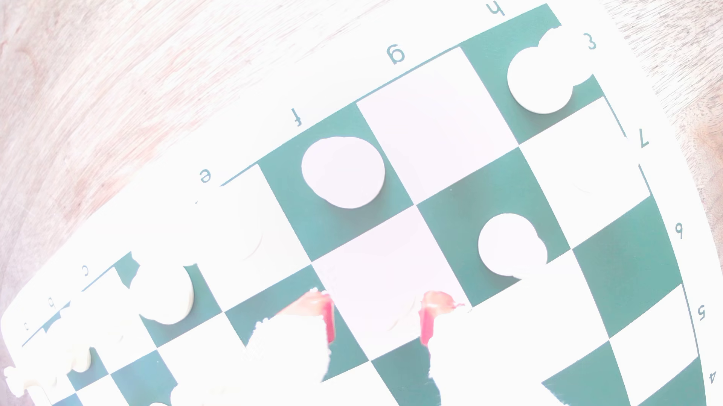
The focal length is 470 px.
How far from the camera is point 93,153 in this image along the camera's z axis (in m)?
0.16

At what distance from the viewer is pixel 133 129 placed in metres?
0.15

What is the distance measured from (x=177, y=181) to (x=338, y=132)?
0.06 metres

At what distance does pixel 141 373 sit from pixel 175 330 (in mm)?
32

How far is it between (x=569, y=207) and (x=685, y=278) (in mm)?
60

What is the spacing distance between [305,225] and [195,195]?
0.137 ft

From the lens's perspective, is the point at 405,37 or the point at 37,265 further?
the point at 37,265

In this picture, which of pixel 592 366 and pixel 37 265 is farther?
pixel 37 265

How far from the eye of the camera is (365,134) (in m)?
0.14

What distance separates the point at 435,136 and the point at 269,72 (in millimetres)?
60

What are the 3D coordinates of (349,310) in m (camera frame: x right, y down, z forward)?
(-0.010, 0.032, 0.148)

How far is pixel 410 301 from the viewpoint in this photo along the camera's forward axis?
0.15 m

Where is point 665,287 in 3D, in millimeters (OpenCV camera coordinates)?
(105, 28, 138)

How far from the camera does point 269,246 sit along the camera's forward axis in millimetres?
149

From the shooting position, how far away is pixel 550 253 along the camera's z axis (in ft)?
0.46

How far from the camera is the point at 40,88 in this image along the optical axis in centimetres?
15.9

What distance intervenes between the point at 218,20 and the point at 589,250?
154mm

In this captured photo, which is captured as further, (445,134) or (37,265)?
(37,265)

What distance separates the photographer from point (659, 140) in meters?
0.14

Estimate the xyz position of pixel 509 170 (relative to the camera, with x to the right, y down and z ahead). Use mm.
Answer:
(41, -13, 141)

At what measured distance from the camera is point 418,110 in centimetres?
14.3
